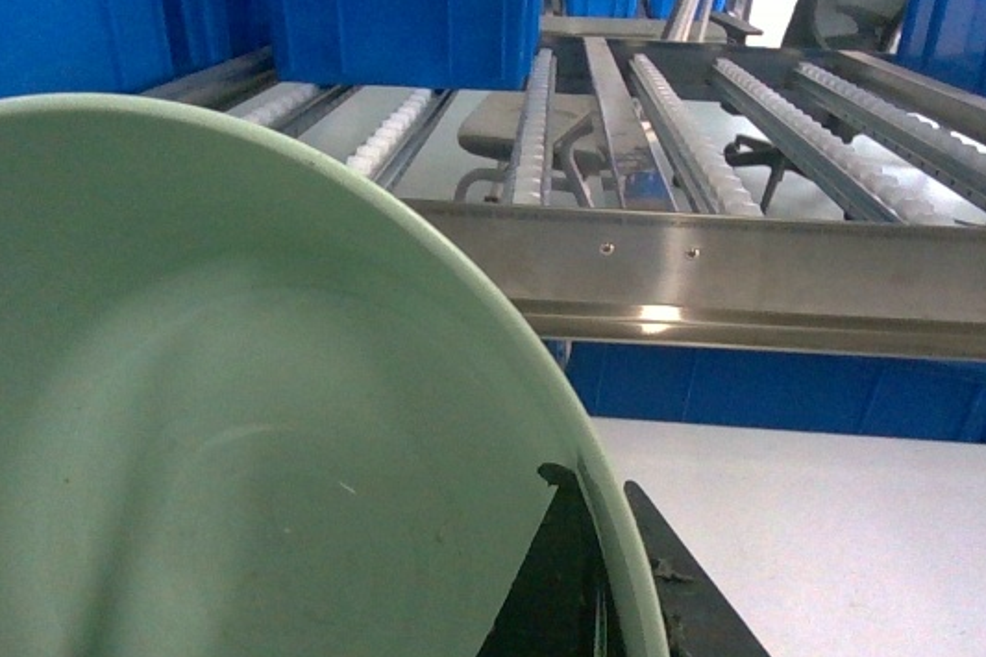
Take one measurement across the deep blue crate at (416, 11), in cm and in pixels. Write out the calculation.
Real size ≈ 33.4 cm
Edges: (274, 7), (538, 16)
Apparent size = √((538 - 274)² + (16 - 7)²) = 264 px
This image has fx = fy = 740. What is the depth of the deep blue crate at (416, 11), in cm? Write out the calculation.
Distance = focal length · real size / apparent size = 740 · 33.4 / 264 = 93.6 cm
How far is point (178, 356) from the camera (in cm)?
11.2
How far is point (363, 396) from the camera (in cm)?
10.9
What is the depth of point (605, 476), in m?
0.080
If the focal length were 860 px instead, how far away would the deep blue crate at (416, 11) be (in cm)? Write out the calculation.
Distance = focal length · real size / apparent size = 860 · 33.4 / 264 = 108.8 cm
